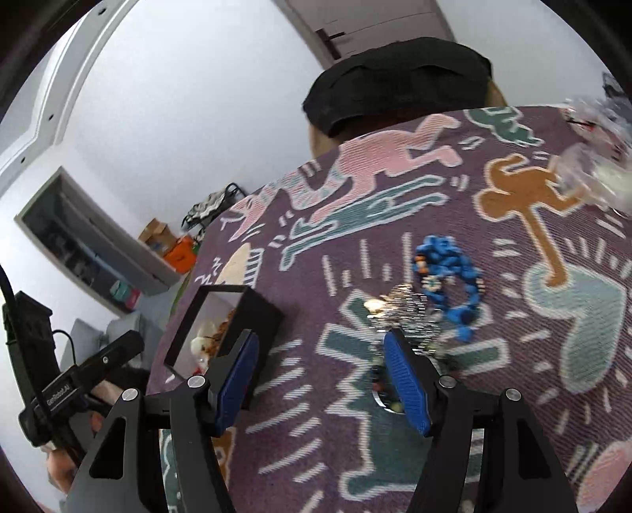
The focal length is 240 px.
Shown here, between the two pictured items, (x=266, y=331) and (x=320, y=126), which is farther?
(x=320, y=126)

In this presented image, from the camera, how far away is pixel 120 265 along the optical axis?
2239 millimetres

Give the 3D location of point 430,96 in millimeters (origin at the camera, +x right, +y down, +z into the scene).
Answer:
(234, -371, 376)

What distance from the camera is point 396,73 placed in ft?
1.294

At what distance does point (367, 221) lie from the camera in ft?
0.913

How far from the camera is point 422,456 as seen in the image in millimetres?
115

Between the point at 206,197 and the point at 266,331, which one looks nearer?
the point at 266,331

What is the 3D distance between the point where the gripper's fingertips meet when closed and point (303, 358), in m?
0.097

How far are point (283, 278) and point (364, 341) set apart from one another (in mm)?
141

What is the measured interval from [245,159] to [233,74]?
667mm

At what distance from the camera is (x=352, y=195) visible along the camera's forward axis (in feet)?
1.074

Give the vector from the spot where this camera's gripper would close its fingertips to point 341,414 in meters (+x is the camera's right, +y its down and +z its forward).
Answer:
(0.016, 0.074, 0.035)

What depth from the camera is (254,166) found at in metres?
1.656

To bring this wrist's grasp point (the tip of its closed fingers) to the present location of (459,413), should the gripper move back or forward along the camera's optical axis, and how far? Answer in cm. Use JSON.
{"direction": "back", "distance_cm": 7.2}

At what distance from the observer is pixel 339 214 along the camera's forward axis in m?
0.316

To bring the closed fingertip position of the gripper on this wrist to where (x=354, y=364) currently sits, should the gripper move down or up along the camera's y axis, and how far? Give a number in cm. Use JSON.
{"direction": "down", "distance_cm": 3.9}

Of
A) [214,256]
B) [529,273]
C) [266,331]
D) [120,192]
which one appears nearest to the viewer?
[529,273]

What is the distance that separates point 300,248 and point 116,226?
2670mm

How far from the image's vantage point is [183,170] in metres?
1.647

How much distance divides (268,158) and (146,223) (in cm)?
159.2

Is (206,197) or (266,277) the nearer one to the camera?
(266,277)

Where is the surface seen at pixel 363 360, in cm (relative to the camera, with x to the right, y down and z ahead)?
(3.5, 7.1, 18.4)

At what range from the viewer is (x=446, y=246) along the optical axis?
0.615 feet

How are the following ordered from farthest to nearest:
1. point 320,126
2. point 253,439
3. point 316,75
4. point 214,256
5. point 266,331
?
point 316,75 > point 320,126 > point 214,256 > point 266,331 > point 253,439

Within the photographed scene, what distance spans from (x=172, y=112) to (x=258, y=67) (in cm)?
71.6

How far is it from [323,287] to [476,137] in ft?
1.010

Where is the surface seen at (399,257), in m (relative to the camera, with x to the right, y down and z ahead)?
(0.077, -0.014, 0.226)
